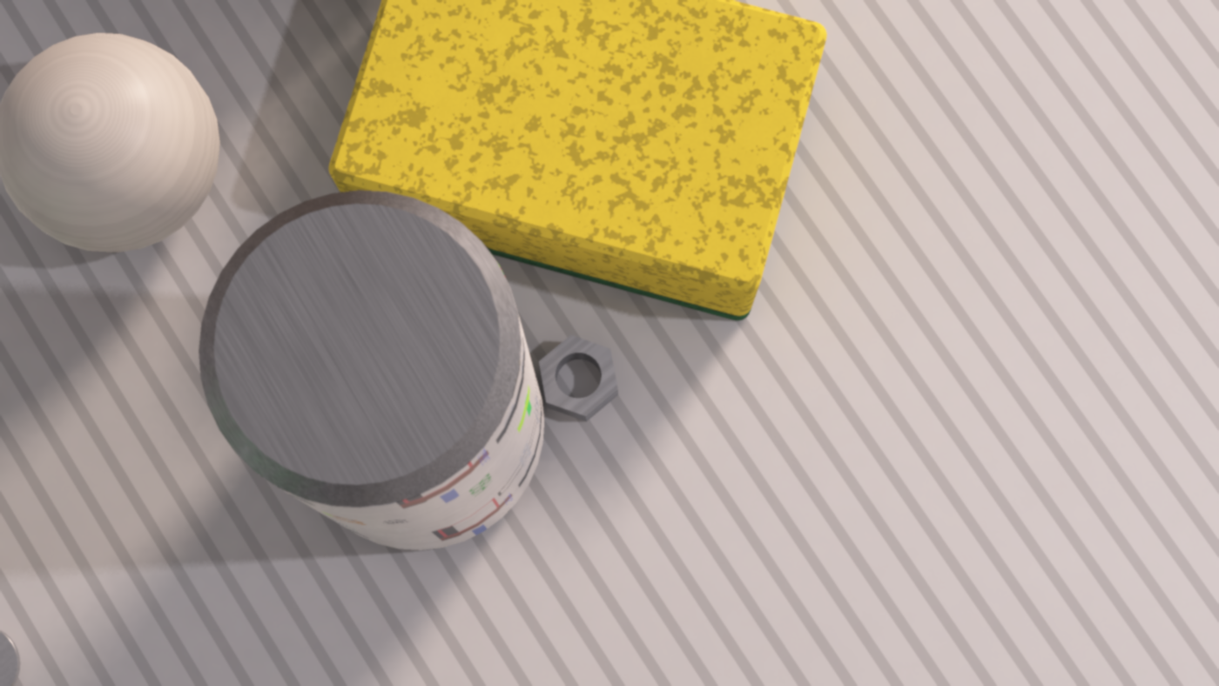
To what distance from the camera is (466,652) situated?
0.48 meters

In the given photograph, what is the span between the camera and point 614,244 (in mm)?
455

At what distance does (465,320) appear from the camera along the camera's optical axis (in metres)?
0.37

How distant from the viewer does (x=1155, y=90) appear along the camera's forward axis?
1.653 ft

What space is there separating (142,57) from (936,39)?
0.706 feet

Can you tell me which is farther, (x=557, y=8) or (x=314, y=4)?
(x=314, y=4)

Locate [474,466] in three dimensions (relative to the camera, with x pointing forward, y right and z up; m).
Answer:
(0.377, -0.028, -0.026)

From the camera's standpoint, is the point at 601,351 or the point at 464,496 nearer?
the point at 464,496

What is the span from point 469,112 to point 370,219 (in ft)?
0.32

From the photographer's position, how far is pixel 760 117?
46.1 centimetres

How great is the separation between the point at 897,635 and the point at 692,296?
10.4 centimetres

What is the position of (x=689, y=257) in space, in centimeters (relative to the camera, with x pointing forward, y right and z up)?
(45.5, 2.0, 2.1)

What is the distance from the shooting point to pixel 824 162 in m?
0.50

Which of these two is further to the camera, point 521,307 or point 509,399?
point 521,307

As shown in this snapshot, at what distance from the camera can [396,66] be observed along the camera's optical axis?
465 mm

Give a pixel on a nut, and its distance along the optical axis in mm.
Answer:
(574, 353), 481 mm

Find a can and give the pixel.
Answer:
(375, 368)

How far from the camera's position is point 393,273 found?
1.214ft

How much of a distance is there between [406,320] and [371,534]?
90 mm
